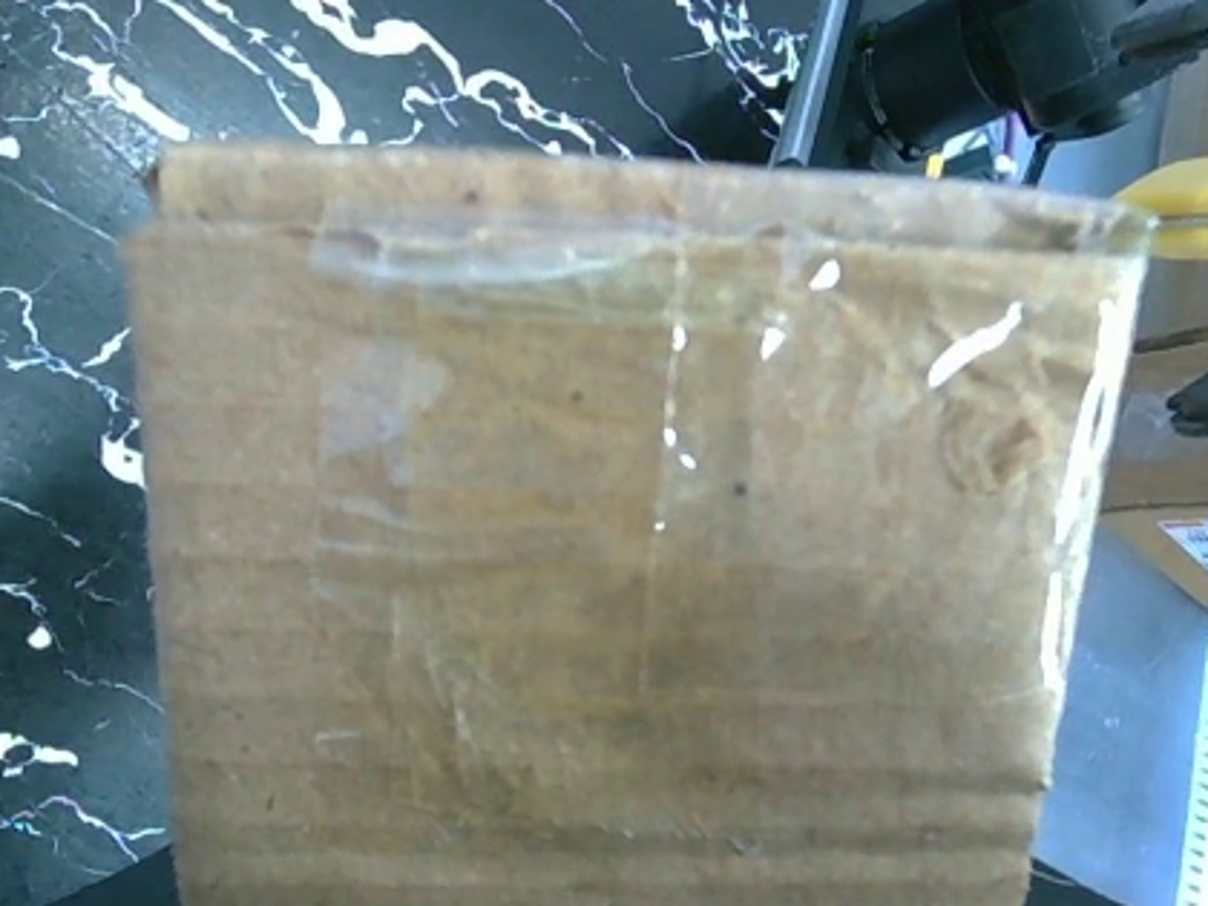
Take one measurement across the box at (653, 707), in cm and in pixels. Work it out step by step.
Actual span ~ 5.1 cm
Endpoints: (168, 707), (1059, 707)
Span in the image = 1059 - 168 = 891 px
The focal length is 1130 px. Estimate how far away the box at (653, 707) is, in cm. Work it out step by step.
Depth = focal length * actual span / span in the image = 1130 * 5.1 / 891 = 6.5 cm
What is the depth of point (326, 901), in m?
0.065
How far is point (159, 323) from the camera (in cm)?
5.7
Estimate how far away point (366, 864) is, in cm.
6.4
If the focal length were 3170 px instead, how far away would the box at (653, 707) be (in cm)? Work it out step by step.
Depth = focal length * actual span / span in the image = 3170 * 5.1 / 891 = 18.1 cm
